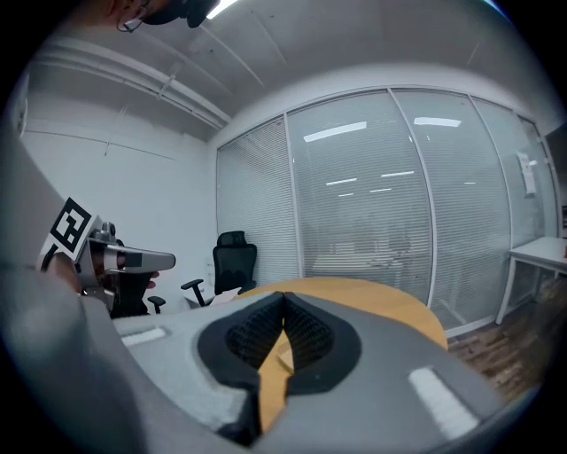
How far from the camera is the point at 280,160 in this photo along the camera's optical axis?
4.089ft

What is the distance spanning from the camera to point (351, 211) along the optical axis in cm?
98.1

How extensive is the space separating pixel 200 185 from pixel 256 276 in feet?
4.88

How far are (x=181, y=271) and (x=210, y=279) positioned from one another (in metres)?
0.42

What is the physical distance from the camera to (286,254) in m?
1.22

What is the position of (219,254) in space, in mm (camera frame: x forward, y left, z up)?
(1355, 722, -317)

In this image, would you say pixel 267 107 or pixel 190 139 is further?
pixel 190 139

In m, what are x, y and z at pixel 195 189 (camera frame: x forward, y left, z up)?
(1.634, 1.262, 0.513)

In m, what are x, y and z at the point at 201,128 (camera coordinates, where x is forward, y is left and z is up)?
(1.689, 1.376, 1.605)

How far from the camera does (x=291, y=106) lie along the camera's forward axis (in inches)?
45.99

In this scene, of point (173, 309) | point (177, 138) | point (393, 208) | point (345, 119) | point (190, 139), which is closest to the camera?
point (393, 208)

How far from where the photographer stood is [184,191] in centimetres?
150.2

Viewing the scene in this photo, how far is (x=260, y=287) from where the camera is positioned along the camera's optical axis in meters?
0.88

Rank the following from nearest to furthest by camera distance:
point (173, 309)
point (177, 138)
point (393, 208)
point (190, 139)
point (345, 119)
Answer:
point (393, 208)
point (345, 119)
point (173, 309)
point (177, 138)
point (190, 139)

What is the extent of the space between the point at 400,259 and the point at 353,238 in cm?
40.0

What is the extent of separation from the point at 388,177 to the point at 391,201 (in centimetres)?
18.8

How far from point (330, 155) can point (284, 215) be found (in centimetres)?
66.7

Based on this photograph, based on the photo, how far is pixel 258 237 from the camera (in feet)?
4.44

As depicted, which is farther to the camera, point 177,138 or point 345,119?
point 177,138

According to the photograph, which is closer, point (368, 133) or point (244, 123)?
point (368, 133)

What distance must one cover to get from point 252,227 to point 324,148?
1.04 m

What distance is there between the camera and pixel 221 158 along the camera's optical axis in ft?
5.33

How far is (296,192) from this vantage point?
1171mm
